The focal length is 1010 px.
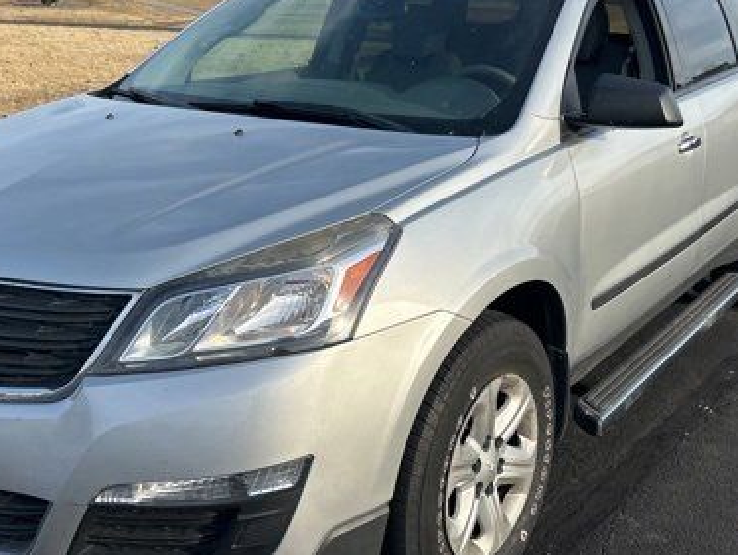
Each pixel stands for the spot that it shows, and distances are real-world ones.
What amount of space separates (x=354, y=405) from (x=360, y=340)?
145 mm

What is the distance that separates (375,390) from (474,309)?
15.5 inches

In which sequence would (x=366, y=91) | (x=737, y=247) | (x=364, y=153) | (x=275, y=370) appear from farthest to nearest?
(x=737, y=247) → (x=366, y=91) → (x=364, y=153) → (x=275, y=370)

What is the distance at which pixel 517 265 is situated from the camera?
2734mm

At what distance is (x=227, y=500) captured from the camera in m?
2.22

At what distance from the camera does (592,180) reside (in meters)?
3.18

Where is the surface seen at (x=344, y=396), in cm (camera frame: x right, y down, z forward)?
(-5, 26, 226)

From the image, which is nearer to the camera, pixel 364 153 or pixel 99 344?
pixel 99 344

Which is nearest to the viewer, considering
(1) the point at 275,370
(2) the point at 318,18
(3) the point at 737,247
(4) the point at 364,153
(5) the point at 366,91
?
(1) the point at 275,370

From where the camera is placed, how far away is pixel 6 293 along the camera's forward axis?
7.58 ft

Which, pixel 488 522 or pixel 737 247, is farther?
pixel 737 247

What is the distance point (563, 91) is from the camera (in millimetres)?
3200

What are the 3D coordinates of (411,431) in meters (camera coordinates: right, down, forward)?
(0.10, 0.37, 2.46)

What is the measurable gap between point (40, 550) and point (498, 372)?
4.00ft

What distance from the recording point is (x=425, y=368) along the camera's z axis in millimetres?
2416

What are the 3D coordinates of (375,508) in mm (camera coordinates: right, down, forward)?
(17, 539, 2401)

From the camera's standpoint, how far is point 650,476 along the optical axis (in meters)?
3.71

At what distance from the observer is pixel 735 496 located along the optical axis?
11.8 ft

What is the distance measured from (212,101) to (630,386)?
1.78 metres

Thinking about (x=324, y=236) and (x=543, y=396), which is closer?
(x=324, y=236)

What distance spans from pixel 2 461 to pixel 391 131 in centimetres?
146

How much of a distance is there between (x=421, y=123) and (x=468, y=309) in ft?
2.68

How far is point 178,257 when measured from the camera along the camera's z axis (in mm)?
2282
